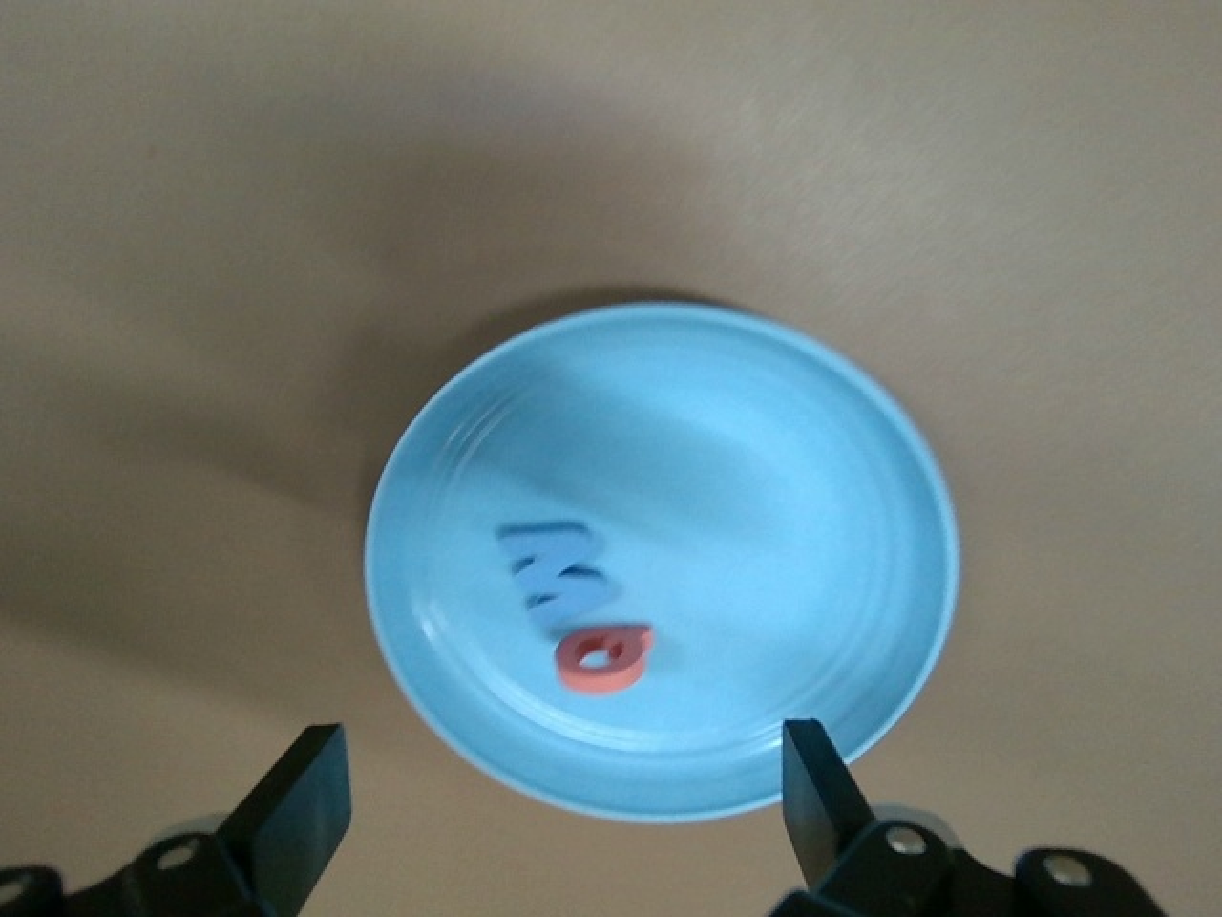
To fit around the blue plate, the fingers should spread 19.2 centimetres.
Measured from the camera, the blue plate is 25.2 centimetres away.
